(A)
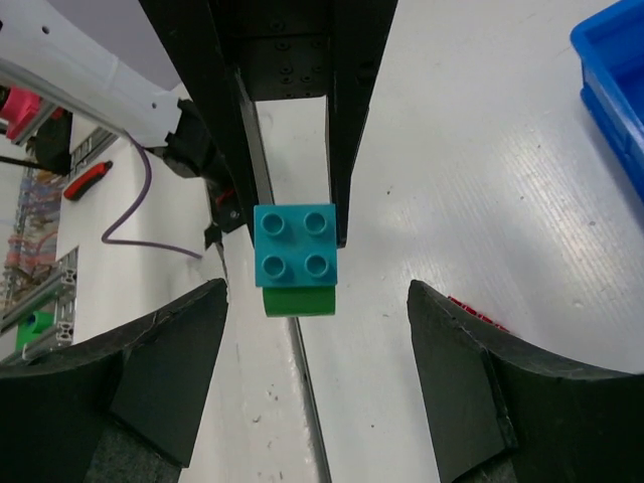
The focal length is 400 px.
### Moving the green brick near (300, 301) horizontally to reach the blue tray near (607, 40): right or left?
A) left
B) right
B

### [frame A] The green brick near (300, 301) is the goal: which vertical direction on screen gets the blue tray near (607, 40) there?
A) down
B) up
A

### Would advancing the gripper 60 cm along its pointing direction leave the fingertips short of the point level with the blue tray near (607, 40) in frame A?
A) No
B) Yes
A

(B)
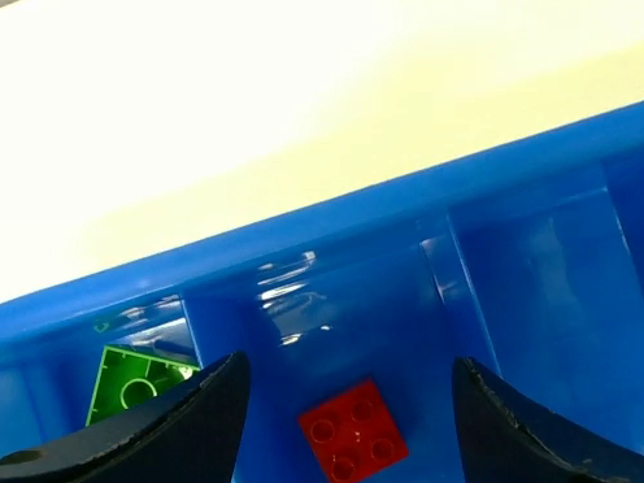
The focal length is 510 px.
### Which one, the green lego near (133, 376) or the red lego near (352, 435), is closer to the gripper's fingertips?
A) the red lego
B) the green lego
A

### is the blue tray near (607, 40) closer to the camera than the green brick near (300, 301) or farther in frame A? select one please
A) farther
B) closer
A

